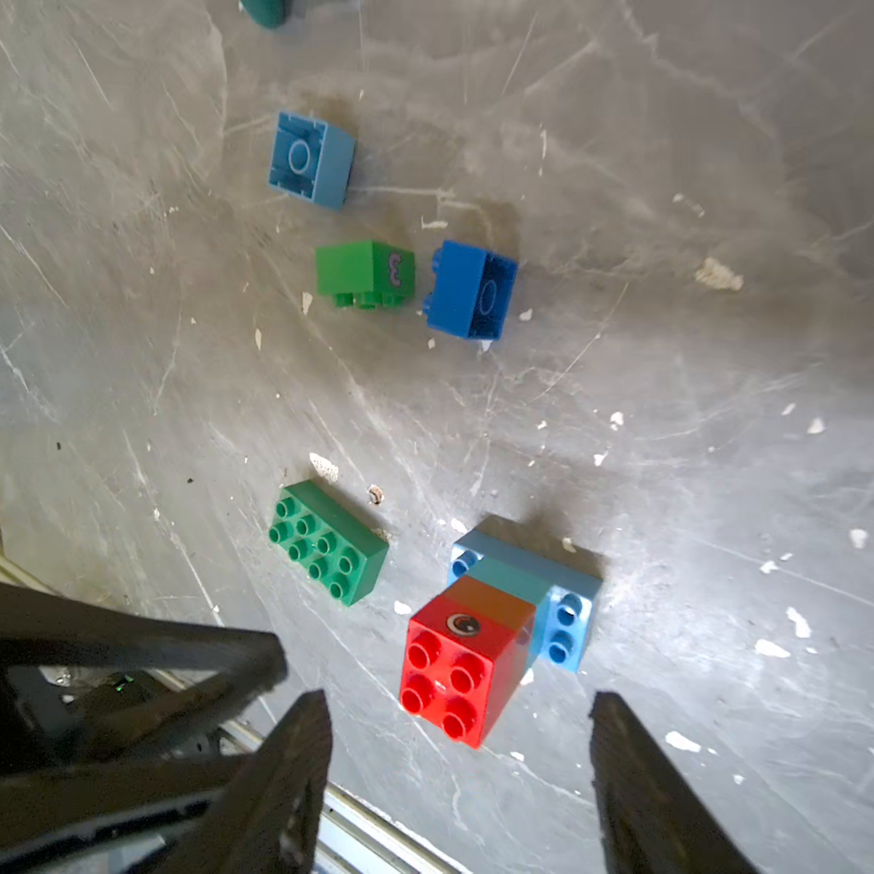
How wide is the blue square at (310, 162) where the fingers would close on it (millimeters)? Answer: I'd say 37 mm.
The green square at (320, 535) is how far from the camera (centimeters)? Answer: The camera is 25.9 cm from the green square at (320, 535).
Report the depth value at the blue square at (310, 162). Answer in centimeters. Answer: Maybe 22.4 cm.
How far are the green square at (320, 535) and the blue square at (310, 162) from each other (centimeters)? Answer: roughly 16.9 cm
